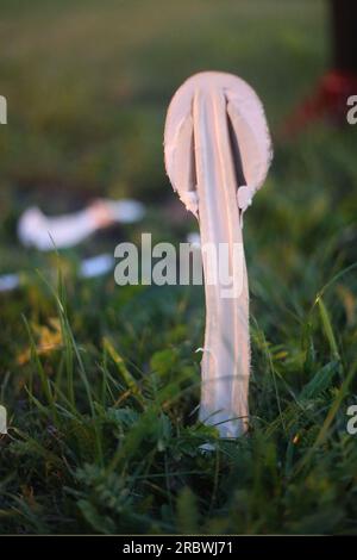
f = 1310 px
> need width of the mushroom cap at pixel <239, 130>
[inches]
2.0 in.
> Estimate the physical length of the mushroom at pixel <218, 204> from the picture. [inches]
6.3 in.
